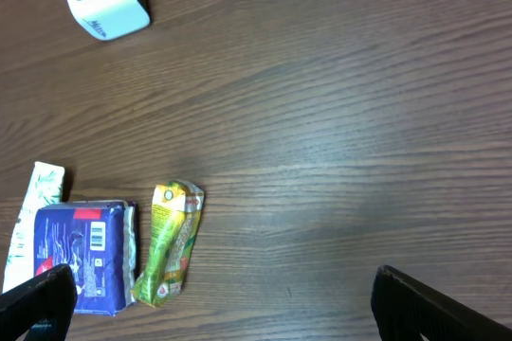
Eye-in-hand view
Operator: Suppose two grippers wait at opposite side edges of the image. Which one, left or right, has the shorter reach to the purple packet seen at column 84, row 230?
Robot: Left.
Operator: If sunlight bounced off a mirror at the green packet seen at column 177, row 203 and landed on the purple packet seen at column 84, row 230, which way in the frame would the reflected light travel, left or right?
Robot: Left.
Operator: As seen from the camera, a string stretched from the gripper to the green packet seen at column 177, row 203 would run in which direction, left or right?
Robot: Left.
